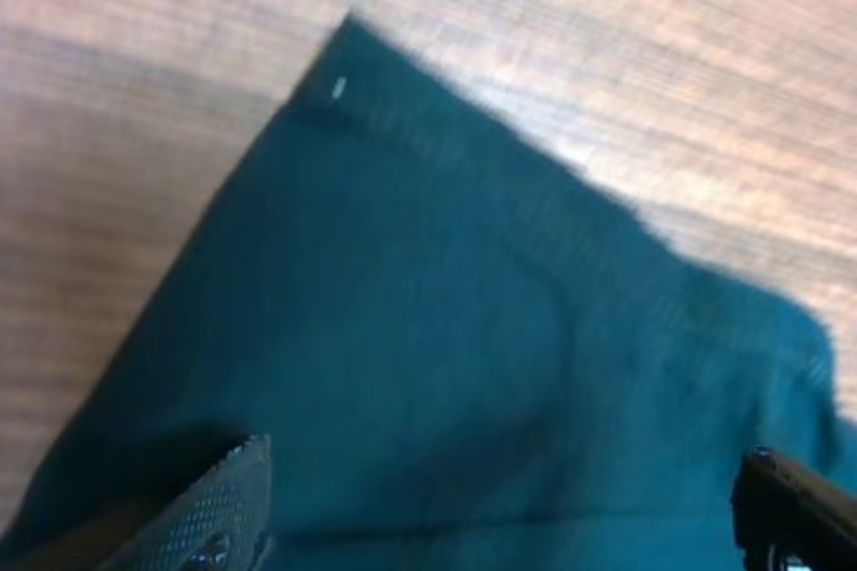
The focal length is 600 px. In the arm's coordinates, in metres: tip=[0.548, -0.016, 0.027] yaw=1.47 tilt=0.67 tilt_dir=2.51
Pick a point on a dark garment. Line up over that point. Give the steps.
Dark garment: at (511, 383)
Going straight down, the gripper lands at: (447, 435)
Gap right in the image ~ 0.014 m
Gap up in the image ~ 0.010 m
Image right, in the arm's axes = (cos(yaw), sin(yaw)) = (cos(1.47), sin(1.47)) = (0.101, 0.995)
Image up, in the arm's axes = (-sin(yaw), cos(yaw)) = (-0.995, 0.101)
Move = gap right * image right + gap up * image up = 0.014 * (0.101, 0.995) + 0.010 * (-0.995, 0.101) = (-0.009, 0.015) m
Goal = tip + move = (0.548, -0.016) + (-0.009, 0.015) = (0.539, -0.001) m
Distance to move = sqrt((-0.009)**2 + 0.015**2) = 0.017 m
Lined up before the move (within 0.02 m)? 0.017 < 0.02, so yes
